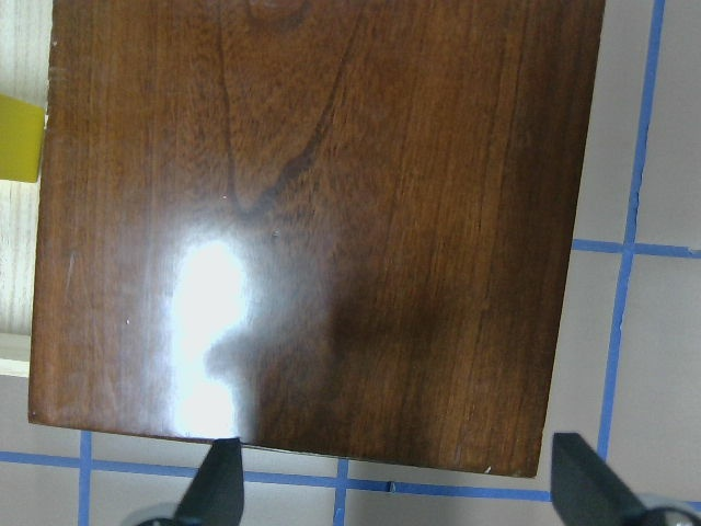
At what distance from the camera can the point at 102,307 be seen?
0.843 ft

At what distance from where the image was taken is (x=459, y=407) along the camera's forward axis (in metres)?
0.262

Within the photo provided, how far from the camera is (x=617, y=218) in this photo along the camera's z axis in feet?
1.533

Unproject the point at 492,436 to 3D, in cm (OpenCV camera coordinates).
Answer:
(7.1, 9.1, 26.4)

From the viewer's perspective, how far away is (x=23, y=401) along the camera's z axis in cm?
47.4

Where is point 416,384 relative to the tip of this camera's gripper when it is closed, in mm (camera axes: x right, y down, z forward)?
(20, 4, 101)

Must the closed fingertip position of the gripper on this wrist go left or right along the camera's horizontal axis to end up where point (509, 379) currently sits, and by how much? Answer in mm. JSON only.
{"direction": "right", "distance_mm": 68}

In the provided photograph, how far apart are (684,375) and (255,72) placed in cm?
47.4

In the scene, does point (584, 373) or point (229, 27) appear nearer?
point (229, 27)

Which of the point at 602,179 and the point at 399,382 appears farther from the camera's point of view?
the point at 602,179

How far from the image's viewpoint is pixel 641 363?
0.479 meters

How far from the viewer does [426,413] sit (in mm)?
263

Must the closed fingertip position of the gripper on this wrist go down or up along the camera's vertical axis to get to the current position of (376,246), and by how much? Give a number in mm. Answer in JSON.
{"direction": "up", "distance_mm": 67}

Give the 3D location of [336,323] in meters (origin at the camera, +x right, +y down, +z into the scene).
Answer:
(-0.009, 0.032, 0.259)

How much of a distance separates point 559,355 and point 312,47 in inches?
14.57

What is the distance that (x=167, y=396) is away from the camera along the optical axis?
262mm

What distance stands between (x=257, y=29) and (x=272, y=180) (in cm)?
7.2

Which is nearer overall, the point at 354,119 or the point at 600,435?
the point at 354,119

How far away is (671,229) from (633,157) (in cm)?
7.7

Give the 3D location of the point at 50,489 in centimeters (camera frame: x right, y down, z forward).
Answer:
(-29.1, 21.7, 48.1)

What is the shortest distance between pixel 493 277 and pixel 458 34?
0.393 ft

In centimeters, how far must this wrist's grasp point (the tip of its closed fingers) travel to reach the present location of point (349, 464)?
34.7

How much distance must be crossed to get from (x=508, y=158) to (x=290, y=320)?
136 mm

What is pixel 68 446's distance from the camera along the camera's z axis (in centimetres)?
47.7

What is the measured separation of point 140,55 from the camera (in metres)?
0.245
